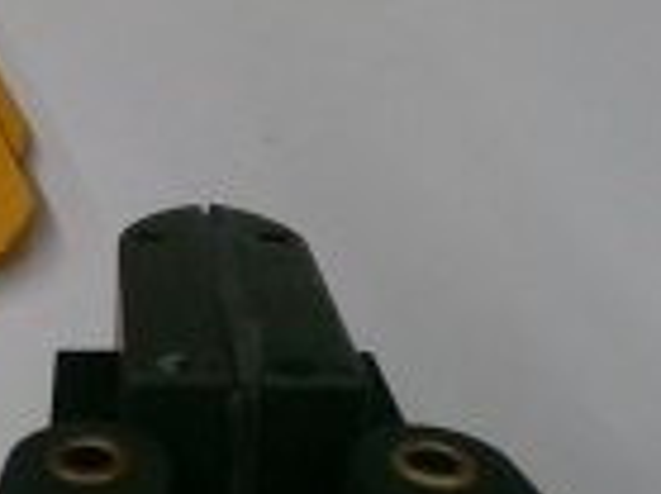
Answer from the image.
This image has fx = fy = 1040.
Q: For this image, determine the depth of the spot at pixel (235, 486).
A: 0.077 m, roughly.
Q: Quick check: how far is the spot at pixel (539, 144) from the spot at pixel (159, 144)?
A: I'd say 0.092 m.
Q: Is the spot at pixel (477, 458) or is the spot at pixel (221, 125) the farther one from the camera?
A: Probably the spot at pixel (221, 125).
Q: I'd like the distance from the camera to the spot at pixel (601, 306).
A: 0.241 m, roughly.
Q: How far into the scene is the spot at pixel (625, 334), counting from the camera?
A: The spot at pixel (625, 334) sits about 0.238 m away.
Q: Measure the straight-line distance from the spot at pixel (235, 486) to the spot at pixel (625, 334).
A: Roughly 0.174 m.
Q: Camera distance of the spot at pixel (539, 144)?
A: I'd say 0.263 m.
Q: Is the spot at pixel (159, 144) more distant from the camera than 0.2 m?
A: Yes
